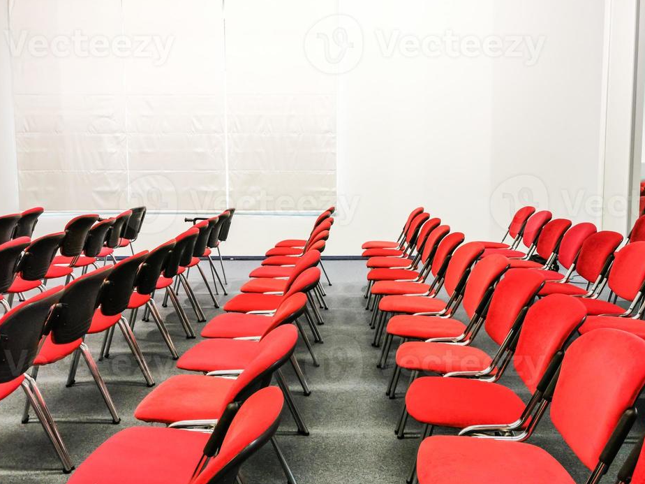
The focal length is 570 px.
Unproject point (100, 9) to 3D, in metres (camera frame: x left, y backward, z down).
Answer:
(3.12, -7.96, -3.27)

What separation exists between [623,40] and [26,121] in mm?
7931

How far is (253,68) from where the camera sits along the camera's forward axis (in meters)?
8.01

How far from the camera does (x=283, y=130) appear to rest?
806cm

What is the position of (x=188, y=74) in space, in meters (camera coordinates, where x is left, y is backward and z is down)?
(1.90, -8.04, -2.38)

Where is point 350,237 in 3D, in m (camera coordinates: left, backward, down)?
(-0.41, -8.29, -0.07)

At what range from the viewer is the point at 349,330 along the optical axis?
4901 millimetres

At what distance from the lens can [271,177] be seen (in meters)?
8.14

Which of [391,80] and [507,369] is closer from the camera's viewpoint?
[507,369]

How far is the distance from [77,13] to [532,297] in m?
7.76

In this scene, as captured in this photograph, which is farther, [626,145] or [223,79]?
[223,79]

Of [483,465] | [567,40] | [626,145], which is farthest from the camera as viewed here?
[567,40]

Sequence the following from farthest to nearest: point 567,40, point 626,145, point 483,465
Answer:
point 567,40, point 626,145, point 483,465

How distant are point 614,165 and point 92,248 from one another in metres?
5.98

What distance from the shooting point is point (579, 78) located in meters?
7.90

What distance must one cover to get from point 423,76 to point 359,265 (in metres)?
2.81

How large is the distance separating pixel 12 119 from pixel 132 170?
1894 mm

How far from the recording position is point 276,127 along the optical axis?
26.4 ft

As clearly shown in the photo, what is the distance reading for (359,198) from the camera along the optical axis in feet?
26.9

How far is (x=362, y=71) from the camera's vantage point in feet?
26.2

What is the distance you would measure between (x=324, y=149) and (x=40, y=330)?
19.5 ft

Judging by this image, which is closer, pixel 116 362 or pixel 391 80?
pixel 116 362

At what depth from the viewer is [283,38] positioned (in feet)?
26.0
